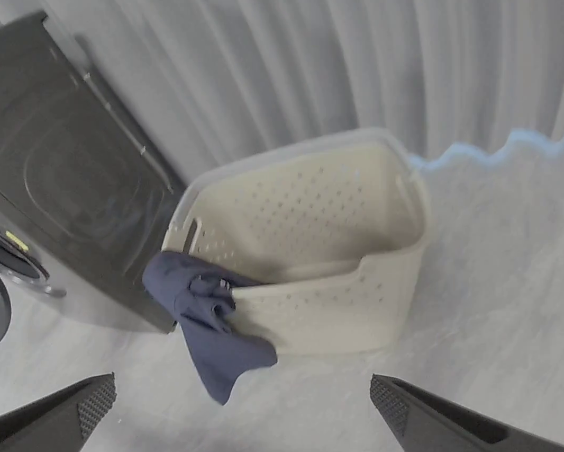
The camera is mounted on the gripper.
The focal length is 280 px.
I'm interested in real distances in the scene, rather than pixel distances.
How far are the point at [362, 228] and the point at [292, 152] from each other? Roughly is fine.
Answer: 9 inches
Which is nearer to us in this shot, the point at [379, 113] or the point at [73, 115]?
Answer: the point at [73, 115]
Which has the larger depth value, the point at [362, 228] or the point at [216, 166]?
Answer: the point at [216, 166]
How far does the point at [294, 130] sit from the point at [216, 166]? Roughly is fine.
Answer: 14 inches
Given the point at [294, 130] and the point at [252, 17], return the one farther from the camera.
Answer: the point at [294, 130]
